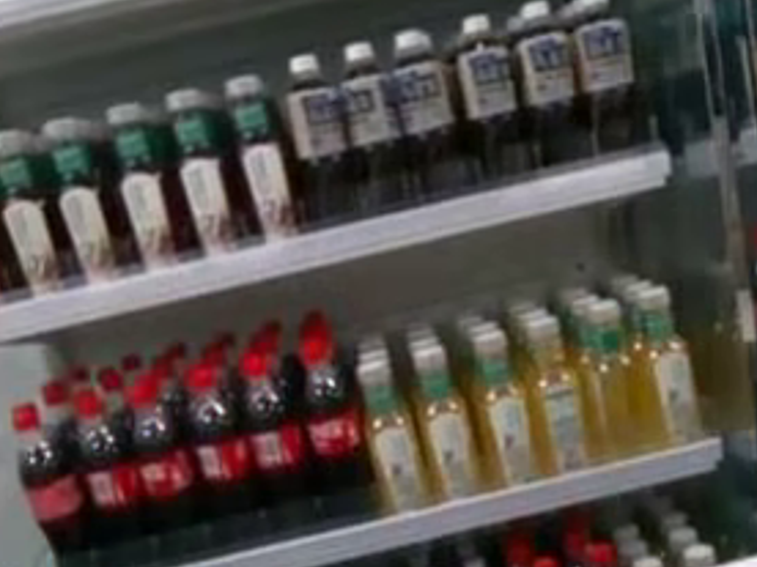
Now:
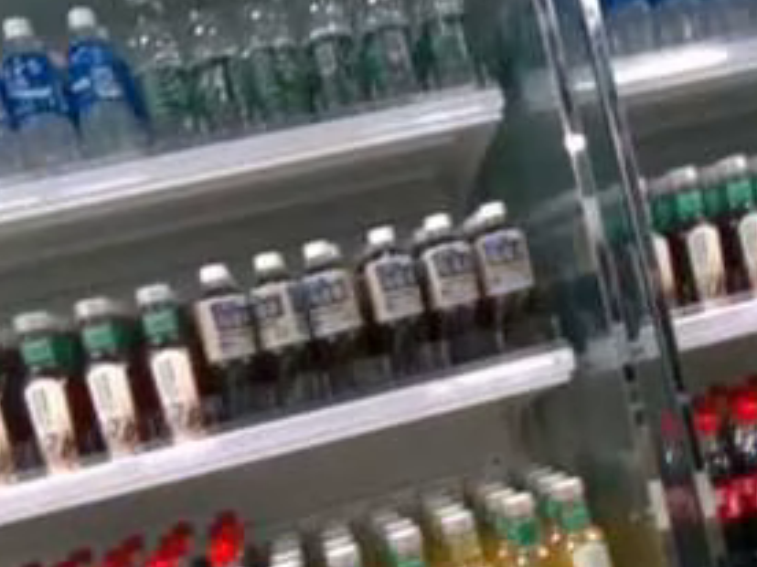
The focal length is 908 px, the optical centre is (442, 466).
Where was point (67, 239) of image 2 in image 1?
[153, 25]
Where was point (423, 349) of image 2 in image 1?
[515, 149]
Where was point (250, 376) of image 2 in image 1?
[341, 175]
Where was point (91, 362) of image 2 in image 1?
[184, 157]
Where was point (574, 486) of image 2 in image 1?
[661, 295]
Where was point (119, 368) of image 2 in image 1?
[211, 163]
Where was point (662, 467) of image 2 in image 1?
[752, 278]
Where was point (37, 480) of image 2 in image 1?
[137, 275]
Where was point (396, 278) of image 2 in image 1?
[490, 71]
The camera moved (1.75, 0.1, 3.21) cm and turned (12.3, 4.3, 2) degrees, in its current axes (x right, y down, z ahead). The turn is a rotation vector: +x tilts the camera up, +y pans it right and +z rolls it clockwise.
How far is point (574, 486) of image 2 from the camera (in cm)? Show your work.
In image 1: (661, 295)
Lens distortion: small
Corrected for the turn = (661, 295) rotated by (-12.3, -4.3, -2) degrees = (584, 487)
Shift in x = 584 − 574 = 10 px
Pixels from centre = 584 − 442 = 142 px
Depth = (focal length × move right − pixels from centre × move ahead) / shift = (908 × 1.75 − 142 × 3.21) / 10 = (1589 − 455.82) / 10 = 1133.18 / 10 = 113.3 cm
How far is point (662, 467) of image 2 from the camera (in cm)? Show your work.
In image 1: (752, 278)
Lens distortion: small
Corrected for the turn = (752, 278) rotated by (-12.3, -4.3, -2) degrees = (669, 468)
Shift in x = 669 − 662 = 7 px, too small to triangulate
Estimated depth ≈ 102.4 cm
